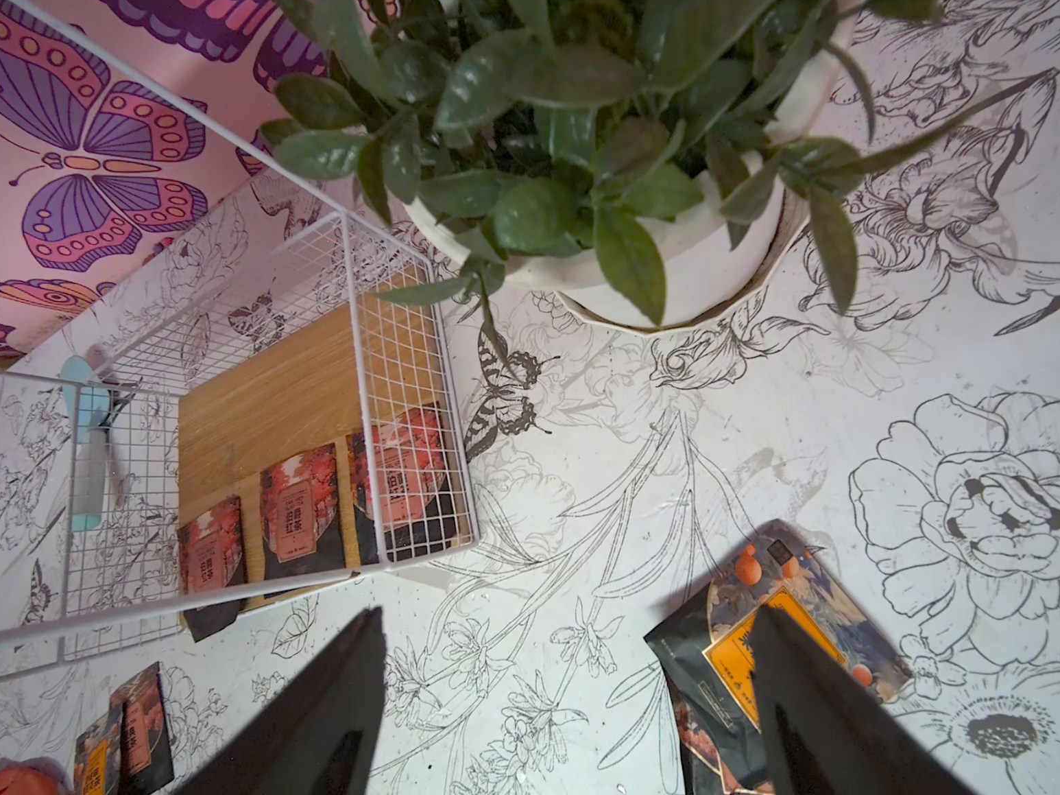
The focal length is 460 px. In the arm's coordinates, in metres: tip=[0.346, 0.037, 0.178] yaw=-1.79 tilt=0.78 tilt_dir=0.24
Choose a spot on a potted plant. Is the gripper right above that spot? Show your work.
Potted plant: pixel (585, 119)
Where the gripper would land: (696, 548)
Error right in the picture: about 0.009 m, ignoring height (the point only appears left of the landing spot because of the viewpoint)
Error up in the picture: about 0.100 m
Picture right, in the arm's axes = (cos(yaw), sin(yaw)) = (cos(-1.79), sin(-1.79)) = (-0.217, -0.976)
Picture up, in the arm's axes = (-sin(yaw), cos(yaw)) = (0.976, -0.217)
Move = error right * picture right + error up * picture up = 0.009 * (-0.217, -0.976) + 0.100 * (0.976, -0.217) = (0.096, -0.030) m
New position = tip + move = (0.346, 0.037) + (0.096, -0.030) = (0.442, 0.007) m
Distance to move = sqrt(0.096^2 + (-0.030)^2) = 0.101 m
Lined up (within 0.02 m)? 0.101 >= 0.02, so no
